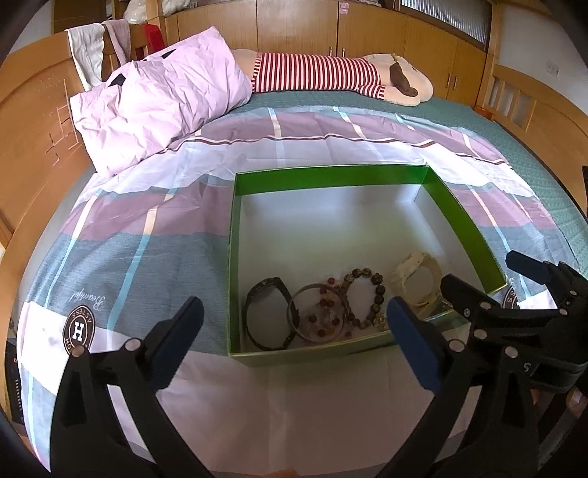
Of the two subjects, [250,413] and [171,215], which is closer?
[250,413]

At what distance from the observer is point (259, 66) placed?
0.681 m

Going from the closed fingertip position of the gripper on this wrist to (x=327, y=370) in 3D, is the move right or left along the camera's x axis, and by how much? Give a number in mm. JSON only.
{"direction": "right", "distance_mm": 32}

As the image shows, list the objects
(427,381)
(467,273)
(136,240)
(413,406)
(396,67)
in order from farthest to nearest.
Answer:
(396,67)
(136,240)
(467,273)
(413,406)
(427,381)

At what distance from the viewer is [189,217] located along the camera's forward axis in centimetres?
31.2

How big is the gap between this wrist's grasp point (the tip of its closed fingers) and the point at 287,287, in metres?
0.115

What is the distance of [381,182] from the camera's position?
0.295 metres

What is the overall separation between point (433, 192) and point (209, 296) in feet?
1.074

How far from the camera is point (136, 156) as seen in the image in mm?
409

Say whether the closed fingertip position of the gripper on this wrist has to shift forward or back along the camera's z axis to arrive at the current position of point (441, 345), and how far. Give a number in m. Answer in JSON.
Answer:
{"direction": "back", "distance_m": 0.068}

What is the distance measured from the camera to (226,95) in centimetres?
54.2

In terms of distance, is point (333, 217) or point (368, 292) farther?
point (333, 217)

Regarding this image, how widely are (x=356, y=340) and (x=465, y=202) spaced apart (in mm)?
376

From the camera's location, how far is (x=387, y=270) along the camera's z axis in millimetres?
255

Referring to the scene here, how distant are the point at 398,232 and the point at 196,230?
0.283 m

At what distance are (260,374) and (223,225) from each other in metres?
0.198

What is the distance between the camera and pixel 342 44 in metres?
0.797

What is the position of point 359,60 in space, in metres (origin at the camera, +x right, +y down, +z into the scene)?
(0.282, -0.749, 0.734)

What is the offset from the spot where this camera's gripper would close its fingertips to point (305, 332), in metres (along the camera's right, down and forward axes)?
(0.011, 0.062, 0.078)

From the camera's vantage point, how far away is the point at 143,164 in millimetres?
424

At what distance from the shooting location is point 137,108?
1.269 feet

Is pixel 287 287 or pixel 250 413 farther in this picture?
pixel 287 287

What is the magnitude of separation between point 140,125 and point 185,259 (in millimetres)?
390

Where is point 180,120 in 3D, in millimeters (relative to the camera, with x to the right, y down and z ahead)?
(-276, -275, 450)

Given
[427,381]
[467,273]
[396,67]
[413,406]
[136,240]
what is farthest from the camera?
[396,67]

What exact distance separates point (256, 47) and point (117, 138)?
811 mm

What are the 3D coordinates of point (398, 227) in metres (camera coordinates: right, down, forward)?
(0.148, -0.010, 0.299)
